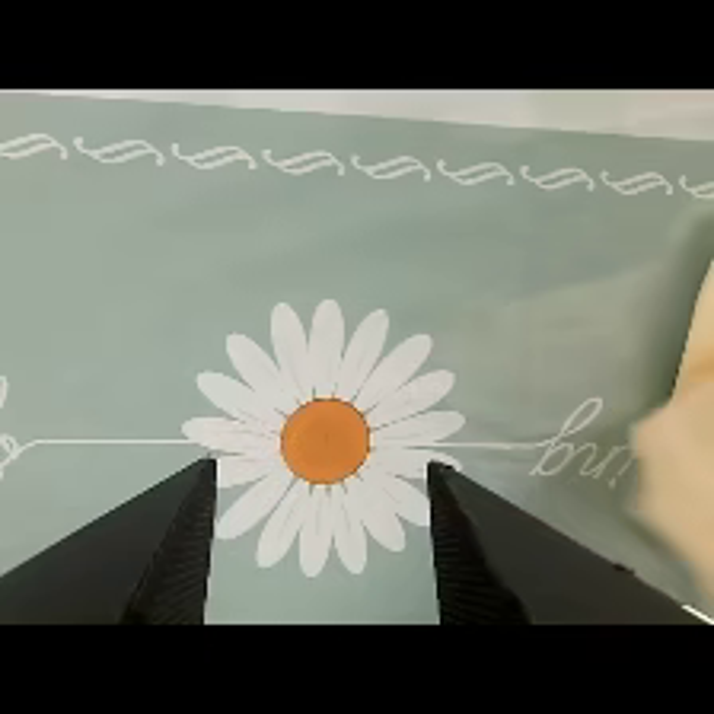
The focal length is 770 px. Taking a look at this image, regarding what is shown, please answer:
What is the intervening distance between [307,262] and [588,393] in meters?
0.14

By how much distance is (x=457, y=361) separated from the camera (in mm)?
331

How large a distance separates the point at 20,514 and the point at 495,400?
8.18 inches

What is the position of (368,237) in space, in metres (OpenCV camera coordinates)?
(0.015, -0.054, 0.313)

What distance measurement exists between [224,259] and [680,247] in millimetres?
197

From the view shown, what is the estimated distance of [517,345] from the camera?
333 mm

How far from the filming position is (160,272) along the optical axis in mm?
305

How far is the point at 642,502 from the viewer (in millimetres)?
359

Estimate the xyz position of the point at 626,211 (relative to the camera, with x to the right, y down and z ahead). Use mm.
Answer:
(125, -67, 326)

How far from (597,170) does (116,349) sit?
212 millimetres

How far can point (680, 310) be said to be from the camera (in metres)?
0.34

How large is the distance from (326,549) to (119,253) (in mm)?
156

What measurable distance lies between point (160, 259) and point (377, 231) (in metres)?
0.09

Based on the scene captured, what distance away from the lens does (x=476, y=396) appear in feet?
1.10

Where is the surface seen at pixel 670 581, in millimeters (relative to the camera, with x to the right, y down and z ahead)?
(164, 103, 370)

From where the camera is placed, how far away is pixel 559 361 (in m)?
0.34

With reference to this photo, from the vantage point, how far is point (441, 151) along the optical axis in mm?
310

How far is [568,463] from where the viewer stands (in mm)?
349
